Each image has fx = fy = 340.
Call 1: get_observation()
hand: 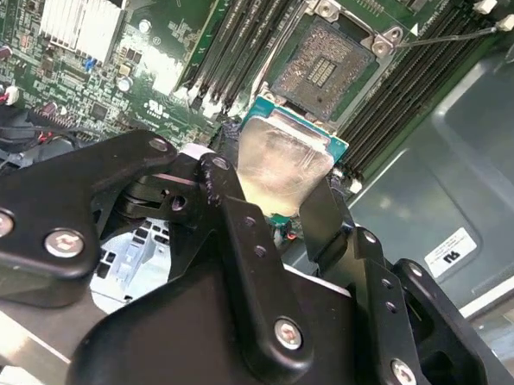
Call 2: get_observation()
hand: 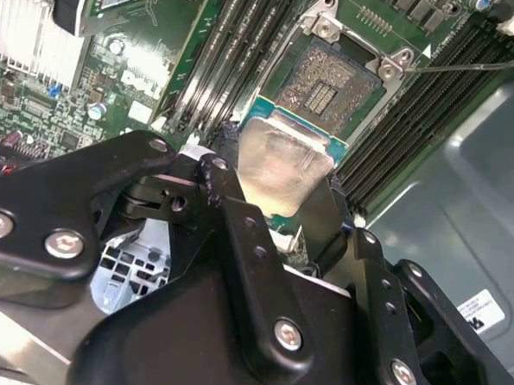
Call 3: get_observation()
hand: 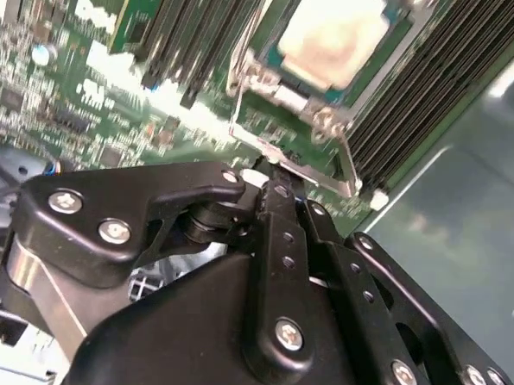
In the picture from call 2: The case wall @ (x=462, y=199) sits 20.3 cm from the camera.
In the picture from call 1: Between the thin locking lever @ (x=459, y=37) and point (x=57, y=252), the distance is 26.4 cm.
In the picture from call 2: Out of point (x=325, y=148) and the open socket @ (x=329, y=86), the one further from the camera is the open socket @ (x=329, y=86).
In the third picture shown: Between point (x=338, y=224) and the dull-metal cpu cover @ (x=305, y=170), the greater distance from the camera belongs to point (x=338, y=224).
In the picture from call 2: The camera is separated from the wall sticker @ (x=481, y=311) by 16.5 cm.
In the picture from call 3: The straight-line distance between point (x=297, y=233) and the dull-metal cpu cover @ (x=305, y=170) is 5.9 cm.
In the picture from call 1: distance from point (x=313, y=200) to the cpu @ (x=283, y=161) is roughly 2.2 cm
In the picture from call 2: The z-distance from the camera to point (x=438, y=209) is 21.6 cm.
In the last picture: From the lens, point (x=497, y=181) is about 16.0 cm away.
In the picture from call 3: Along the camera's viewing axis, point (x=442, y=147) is 19.9 cm out.
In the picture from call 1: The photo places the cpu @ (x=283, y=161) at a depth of 14.5 cm.
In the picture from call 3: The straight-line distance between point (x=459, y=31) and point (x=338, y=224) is 13.0 cm.
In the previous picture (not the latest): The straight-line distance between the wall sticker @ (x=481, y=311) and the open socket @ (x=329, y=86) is 14.4 cm.
